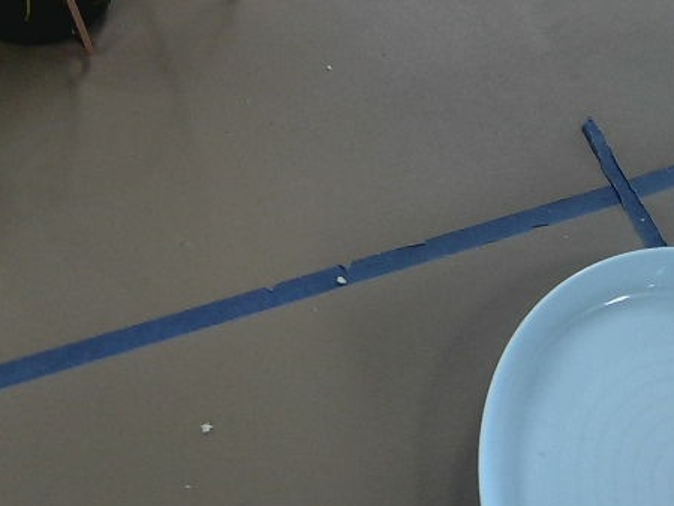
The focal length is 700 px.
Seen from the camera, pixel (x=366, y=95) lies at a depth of 326 mm.
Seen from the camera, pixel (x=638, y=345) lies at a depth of 276 mm.
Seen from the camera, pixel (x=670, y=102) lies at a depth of 339 mm.
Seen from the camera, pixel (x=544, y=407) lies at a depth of 265 mm.
